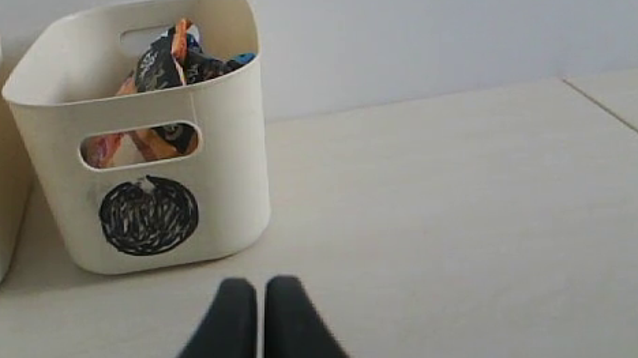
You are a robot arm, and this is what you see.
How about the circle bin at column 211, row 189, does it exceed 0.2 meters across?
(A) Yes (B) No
B

